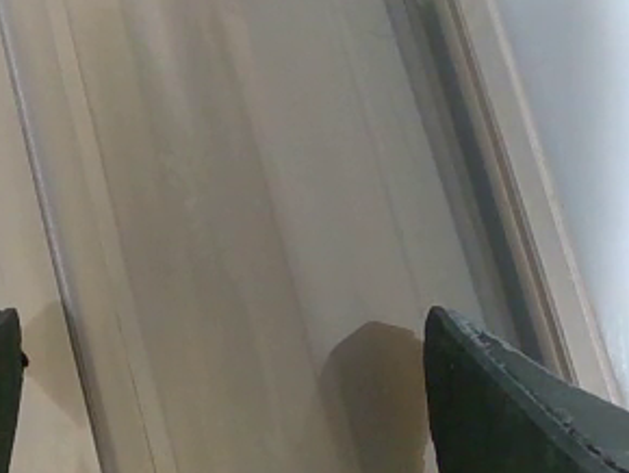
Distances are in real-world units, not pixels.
What's the straight distance from the point at (11, 413) over to the point at (623, 302)?
219 mm
What's the depth of the point at (578, 406) in this frame?
103 mm
What's the distance to the point at (443, 452) from the camera position?
136 mm
Looking at this photo, is the point at (471, 469) farther from the camera than the point at (623, 302)? (Y/N)
N
which one is more distant the point at (608, 157) or the point at (11, 413)
the point at (608, 157)
What depth would a depth sensor at the camera report for the point at (565, 74)?
297 mm
